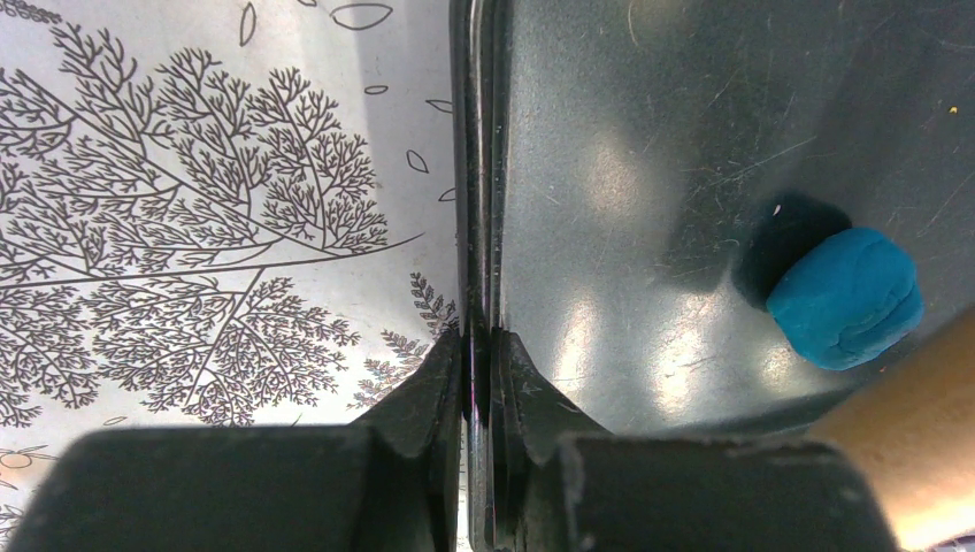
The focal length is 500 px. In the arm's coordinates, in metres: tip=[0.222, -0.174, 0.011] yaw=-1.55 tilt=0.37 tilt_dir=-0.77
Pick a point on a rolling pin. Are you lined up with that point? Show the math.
Rolling pin: at (901, 426)
Going straight down, the gripper lands at: (480, 336)
Gap right in the picture ≈ 0.103 m
Gap up in the picture ≈ -0.007 m
Picture right, in the arm's axes = (cos(yaw), sin(yaw)) = (cos(-1.55), sin(-1.55)) = (0.021, -1.000)
Picture up, in the arm's axes = (-sin(yaw), cos(yaw)) = (1.000, 0.021)
Move = gap right × picture right + gap up × picture up = 0.103 × (0.021, -1.000) + (-0.007) × (1.000, 0.021) = (-0.005, -0.103) m
Target = tip + move = (0.222, -0.174) + (-0.005, -0.103) = (0.217, -0.277) m
Distance to move = √((-0.005)² + (-0.103)²) = 0.103 m
Lined up (within 0.02 m)? 0.103 ≥ 0.02, so no
